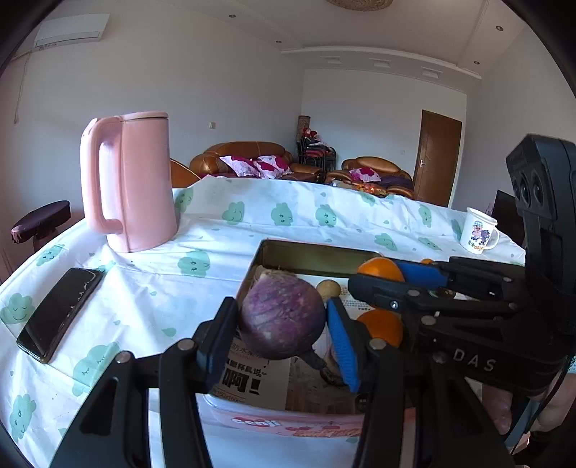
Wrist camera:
### Would a stick that only spans the distance from the camera to the pink kettle be long enough to touch the purple fruit at pixel (283, 314) from the camera?
Yes.

### If the image is rotated 180 degrees, which side of the pink kettle does the purple fruit at pixel (283, 314) end up on: right or left?
Left.

### If the photo were rotated 180 degrees, which side of the pink kettle would the purple fruit at pixel (283, 314) be on, left or right?
Left.

